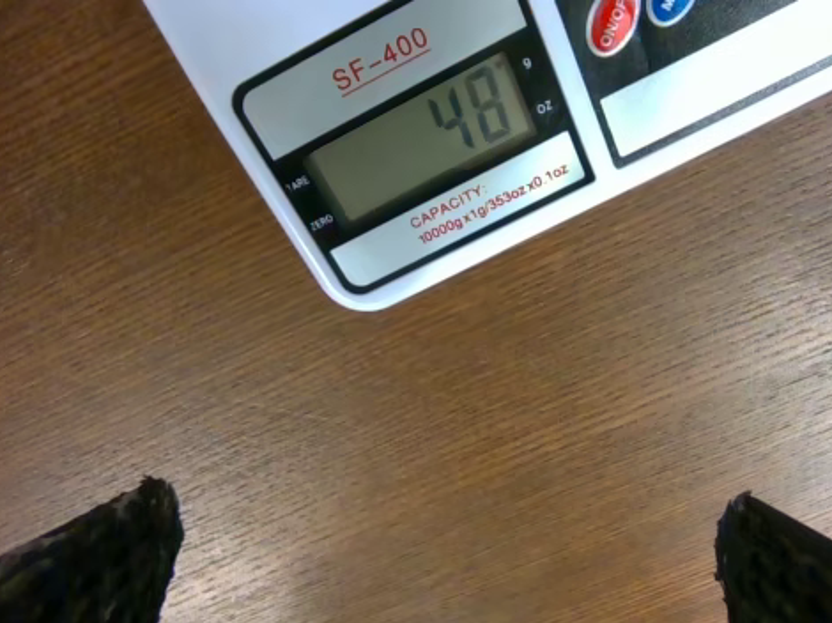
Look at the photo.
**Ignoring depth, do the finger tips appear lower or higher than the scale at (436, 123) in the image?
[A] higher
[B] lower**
B

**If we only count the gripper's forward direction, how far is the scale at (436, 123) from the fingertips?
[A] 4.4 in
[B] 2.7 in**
B

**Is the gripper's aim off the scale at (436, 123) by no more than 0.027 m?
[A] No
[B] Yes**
A

